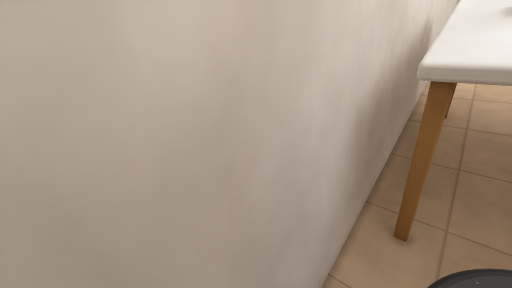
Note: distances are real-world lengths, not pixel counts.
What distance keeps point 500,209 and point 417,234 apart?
0.381 meters

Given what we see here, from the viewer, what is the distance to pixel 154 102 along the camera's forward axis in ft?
0.705

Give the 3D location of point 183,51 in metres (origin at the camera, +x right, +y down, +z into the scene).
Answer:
(-0.070, -0.090, 0.225)

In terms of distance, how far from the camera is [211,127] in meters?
0.275

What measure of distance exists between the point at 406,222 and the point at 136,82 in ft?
3.389

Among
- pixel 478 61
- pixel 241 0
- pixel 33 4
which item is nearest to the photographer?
pixel 33 4

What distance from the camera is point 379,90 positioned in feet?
2.738

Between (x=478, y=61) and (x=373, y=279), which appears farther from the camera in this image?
(x=373, y=279)

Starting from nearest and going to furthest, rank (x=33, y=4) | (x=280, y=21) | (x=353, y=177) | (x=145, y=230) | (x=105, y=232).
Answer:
(x=33, y=4)
(x=105, y=232)
(x=145, y=230)
(x=280, y=21)
(x=353, y=177)

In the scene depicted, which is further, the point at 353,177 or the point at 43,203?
the point at 353,177

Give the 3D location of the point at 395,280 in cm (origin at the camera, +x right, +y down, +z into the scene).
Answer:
(51.3, 50.2, 84.9)

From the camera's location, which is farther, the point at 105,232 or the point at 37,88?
the point at 105,232

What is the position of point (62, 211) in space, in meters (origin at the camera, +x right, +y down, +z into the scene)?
(-0.151, 0.053, 0.180)

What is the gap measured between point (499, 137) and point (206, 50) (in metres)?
1.807

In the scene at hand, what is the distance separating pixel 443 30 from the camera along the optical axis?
717mm

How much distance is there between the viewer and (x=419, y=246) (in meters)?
0.929

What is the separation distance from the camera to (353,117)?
0.680m

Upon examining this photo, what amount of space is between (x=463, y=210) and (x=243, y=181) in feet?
3.834

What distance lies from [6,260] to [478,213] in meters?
1.418

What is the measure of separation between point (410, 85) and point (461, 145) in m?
0.448

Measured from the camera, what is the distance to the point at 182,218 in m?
0.274

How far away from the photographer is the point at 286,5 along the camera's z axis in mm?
326

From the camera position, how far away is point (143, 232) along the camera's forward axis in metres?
0.239
